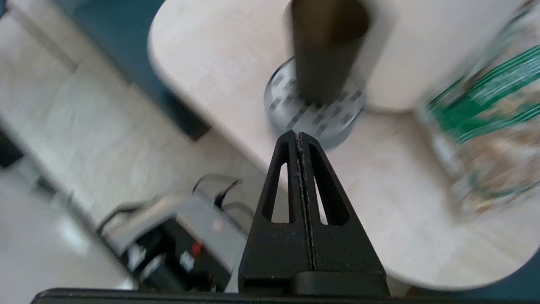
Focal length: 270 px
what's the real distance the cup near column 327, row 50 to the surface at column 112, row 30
Roughly 88.7cm in a straight line.
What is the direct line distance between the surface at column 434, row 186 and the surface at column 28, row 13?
About 229.5cm, straight-line.
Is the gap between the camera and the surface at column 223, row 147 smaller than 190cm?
yep
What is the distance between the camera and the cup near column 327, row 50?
23.4cm, roughly.
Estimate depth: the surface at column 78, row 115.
Depth: 131.6cm.
